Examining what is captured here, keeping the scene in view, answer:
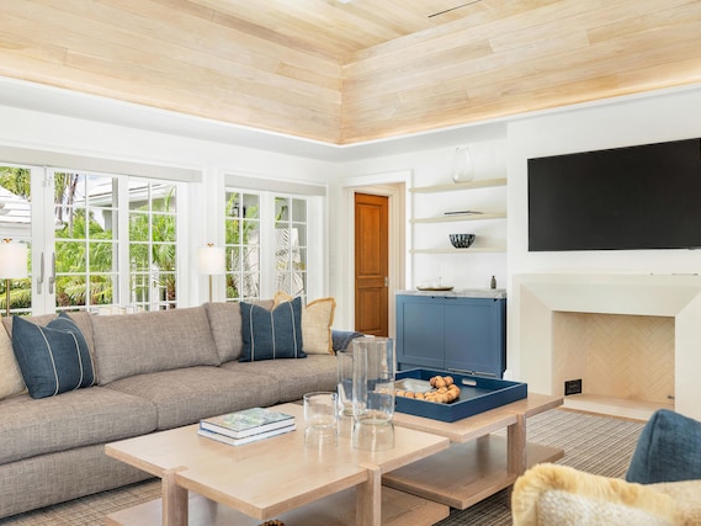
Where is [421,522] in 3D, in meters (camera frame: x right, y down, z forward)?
(0.26, 0.94, 2.26)

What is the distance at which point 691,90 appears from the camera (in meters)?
4.08

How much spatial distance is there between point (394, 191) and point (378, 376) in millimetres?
5830

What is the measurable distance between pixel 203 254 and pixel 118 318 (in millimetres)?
1486

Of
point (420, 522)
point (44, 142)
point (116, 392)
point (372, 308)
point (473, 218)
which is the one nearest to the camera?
point (420, 522)

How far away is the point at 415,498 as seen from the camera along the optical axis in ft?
8.14

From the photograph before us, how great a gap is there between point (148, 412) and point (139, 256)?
2.63m

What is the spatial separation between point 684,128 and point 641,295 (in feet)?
3.83

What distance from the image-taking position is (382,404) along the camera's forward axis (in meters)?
2.36

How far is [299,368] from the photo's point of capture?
4004 mm

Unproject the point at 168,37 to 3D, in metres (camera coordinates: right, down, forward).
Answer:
(-1.30, -1.61, 4.46)

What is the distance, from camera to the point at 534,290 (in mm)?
4883

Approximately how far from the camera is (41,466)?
108 inches

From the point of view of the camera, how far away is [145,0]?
4.23 meters

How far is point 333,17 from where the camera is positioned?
4.77 meters

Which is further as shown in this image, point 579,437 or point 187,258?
point 187,258

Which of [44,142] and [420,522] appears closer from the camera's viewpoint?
[420,522]

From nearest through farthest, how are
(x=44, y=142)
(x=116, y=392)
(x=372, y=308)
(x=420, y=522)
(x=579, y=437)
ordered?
(x=420, y=522) → (x=116, y=392) → (x=579, y=437) → (x=44, y=142) → (x=372, y=308)

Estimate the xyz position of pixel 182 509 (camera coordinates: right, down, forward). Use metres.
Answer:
(-0.55, 0.81, 2.06)

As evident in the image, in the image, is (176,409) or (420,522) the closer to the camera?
(420,522)

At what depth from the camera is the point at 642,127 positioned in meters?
4.41

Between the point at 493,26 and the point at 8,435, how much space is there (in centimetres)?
408

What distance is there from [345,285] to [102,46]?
361cm
